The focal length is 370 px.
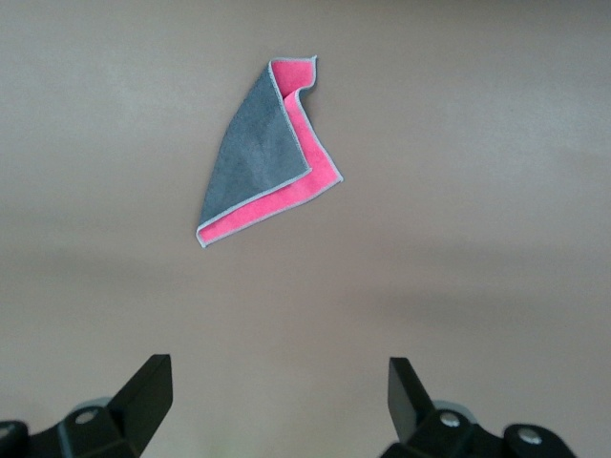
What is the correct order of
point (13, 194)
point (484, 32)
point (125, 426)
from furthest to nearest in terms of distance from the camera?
point (13, 194) > point (484, 32) > point (125, 426)

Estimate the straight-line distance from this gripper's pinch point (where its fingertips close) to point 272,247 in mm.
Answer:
413

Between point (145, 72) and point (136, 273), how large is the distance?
303 millimetres

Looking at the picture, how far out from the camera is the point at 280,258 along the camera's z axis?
0.576 meters

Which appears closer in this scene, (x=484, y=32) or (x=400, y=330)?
(x=484, y=32)

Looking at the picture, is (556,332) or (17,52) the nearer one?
(17,52)

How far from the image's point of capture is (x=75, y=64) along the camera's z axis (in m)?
0.525

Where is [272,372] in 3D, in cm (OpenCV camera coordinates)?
(-5.9, 23.6, 61.2)

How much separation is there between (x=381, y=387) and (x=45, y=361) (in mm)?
565

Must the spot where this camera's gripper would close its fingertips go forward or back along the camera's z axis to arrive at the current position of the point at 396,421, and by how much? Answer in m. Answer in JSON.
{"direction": "back", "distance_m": 0.032}

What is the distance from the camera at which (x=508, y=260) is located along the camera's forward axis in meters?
0.571

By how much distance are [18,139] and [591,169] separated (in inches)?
33.62

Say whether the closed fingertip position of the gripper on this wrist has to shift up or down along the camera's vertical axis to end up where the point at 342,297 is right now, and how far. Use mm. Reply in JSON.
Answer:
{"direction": "down", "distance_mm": 46}

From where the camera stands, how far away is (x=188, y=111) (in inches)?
21.13

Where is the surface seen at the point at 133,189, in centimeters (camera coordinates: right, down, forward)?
(-26.5, -6.2, 55.8)

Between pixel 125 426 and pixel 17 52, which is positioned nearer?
pixel 125 426

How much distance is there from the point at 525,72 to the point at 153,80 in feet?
1.743

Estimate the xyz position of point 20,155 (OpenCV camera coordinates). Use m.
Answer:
(-0.433, -0.114, 0.551)

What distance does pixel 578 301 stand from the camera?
1.908 feet

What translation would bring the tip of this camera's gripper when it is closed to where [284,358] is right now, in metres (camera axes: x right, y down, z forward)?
(-0.028, 0.151, 0.443)

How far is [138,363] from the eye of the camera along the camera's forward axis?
2.009ft

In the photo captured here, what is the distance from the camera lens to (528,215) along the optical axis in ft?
1.828

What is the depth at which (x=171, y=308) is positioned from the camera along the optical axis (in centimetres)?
59.3

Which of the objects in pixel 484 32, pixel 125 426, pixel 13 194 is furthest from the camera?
pixel 13 194

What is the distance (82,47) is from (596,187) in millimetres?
778

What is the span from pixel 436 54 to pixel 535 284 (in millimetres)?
382

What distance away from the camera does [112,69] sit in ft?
1.724
